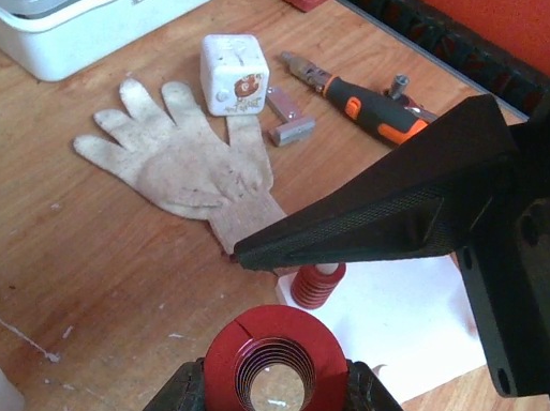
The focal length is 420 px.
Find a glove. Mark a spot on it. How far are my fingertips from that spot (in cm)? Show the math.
Where the fingertips would meet: pixel (275, 381), depth: about 9.5 cm
Glove: pixel (173, 160), depth: about 38.4 cm
Ahead = object depth - fingertip depth = 38.4 - 9.5 = 28.9 cm
Right of the fingertips: about -9.2 cm
Down from the fingertips: about -10.2 cm
Straight-line distance = sqrt(ahead^2 + right^2 + down^2) = sqrt(28.9^2 + (-9.2)^2 + (-10.2)^2) = 32.0 cm
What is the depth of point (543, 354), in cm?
11.6
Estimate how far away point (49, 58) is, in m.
0.385
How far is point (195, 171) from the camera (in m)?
0.382
